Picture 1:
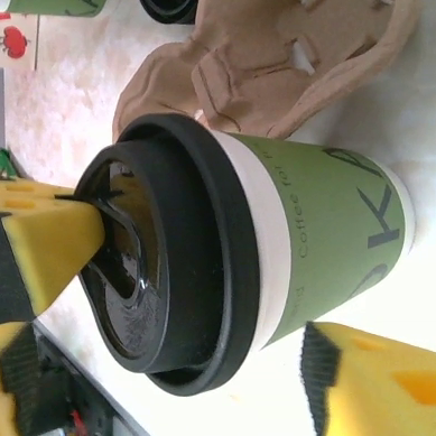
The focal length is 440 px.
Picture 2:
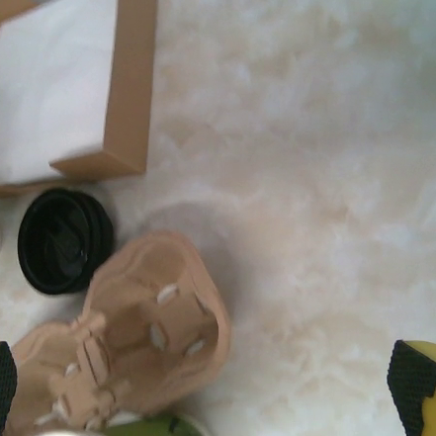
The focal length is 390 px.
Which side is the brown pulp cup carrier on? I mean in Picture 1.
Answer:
Right
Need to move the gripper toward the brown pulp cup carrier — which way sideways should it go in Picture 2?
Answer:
Left
